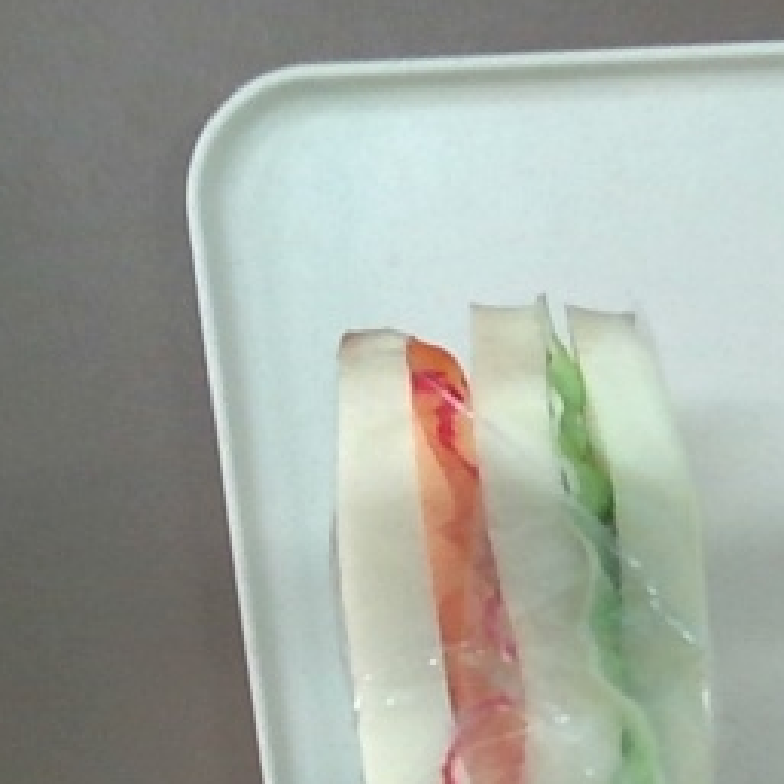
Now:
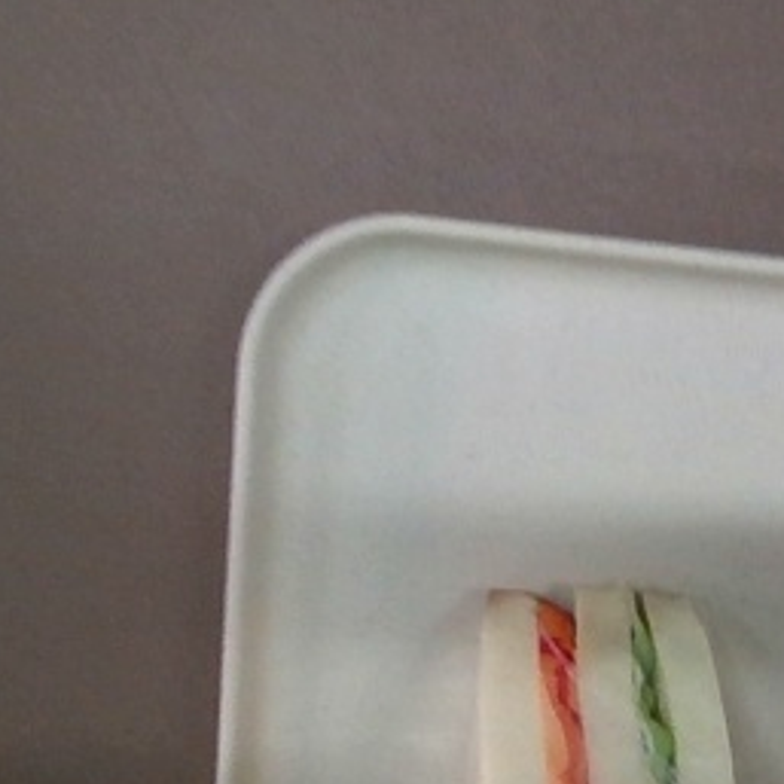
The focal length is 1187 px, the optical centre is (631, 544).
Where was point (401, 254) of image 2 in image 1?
[303, 104]
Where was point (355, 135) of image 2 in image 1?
[245, 12]
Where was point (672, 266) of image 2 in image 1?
[526, 76]
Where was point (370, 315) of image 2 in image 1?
[287, 159]
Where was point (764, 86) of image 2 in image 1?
out of view
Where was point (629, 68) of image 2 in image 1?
out of view
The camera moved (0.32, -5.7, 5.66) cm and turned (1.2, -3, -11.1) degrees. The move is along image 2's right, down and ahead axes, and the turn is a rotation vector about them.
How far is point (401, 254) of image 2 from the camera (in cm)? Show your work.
In image 1: (303, 104)
Lens distortion: small
Without the rotation = (303, 104) rotated by (-1.2, 3, 11.1) degrees = (457, 89)
Disparity in y = 89 - 254 = -165 px
Pixels from centre = 89 - 544 = -455 px
Depth = (focal length * move down - pixels from centre * move ahead) / disparity = (1187 * (-5.7) - (-455) * 5.66) / (-165) = (-6765.9 - (-2575.3)) / (-165) = -4190.6 / (-165) = 25.4 cm
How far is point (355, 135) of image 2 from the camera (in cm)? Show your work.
In image 1: (245, 12)
Lens distortion: small
Without the rotation = (245, 12) rotated by (-1.2, 3, 11.1) degrees = (420, -9)
Disparity in y = -9 - 135 = -144 px
Pixels from centre = -9 - 544 = -553 px
Depth = (focal length * move down - pixels from centre * move ahead) / disparity = (1187 * (-5.7) - (-553) * 5.66) / (-144) = (-6765.9 - (-3129.98)) / (-144) = -3635.92 / (-144) = 25.2 cm
